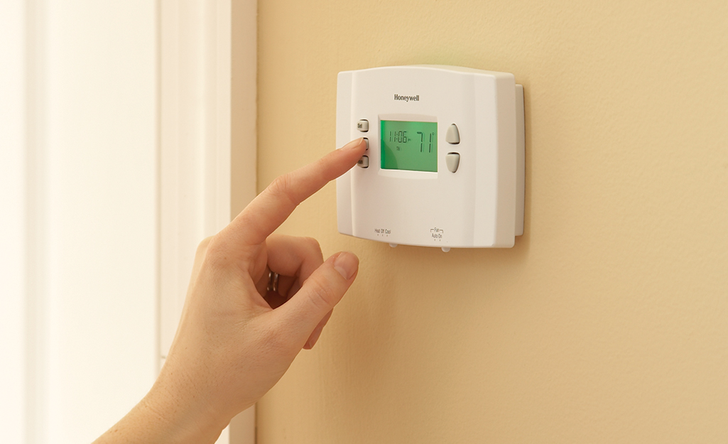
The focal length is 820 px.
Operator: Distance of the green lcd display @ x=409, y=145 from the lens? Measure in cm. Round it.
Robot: 46 centimetres.
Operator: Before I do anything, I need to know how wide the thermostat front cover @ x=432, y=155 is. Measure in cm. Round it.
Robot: 12 centimetres.
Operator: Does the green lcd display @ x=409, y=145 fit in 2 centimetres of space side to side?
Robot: No.
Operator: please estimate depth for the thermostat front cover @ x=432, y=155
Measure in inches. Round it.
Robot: 18 inches.
